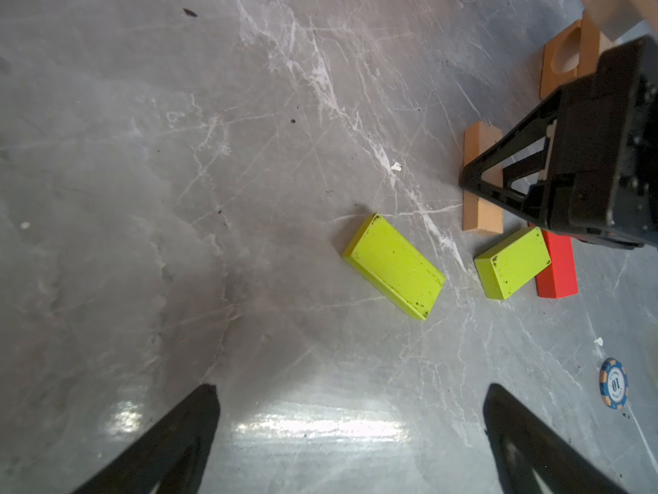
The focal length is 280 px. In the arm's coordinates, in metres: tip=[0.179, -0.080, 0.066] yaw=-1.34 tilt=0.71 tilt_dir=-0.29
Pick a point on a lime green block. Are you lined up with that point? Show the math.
Lime green block: at (510, 263)
Going straight down, the gripper lands at: (304, 357)
Gap right in the picture ≈ 0.144 m
Gap up in the picture ≈ 0.049 m
Picture right, in the arm's axes = (cos(yaw), sin(yaw)) = (cos(-1.34), sin(-1.34)) = (0.229, -0.973)
Picture up, in the arm's axes = (-sin(yaw), cos(yaw)) = (0.973, 0.229)
Move = gap right * picture right + gap up * picture up = 0.144 * (0.229, -0.973) + 0.049 * (0.973, 0.229) = (0.081, -0.129) m
Target = tip + move = (0.179, -0.080) + (0.081, -0.129) = (0.260, -0.209) m
Length of the move = sqrt(0.081^2 + (-0.129)^2) = 0.152 m
Lined up (within 0.02 m)? 0.152 >= 0.02, so no
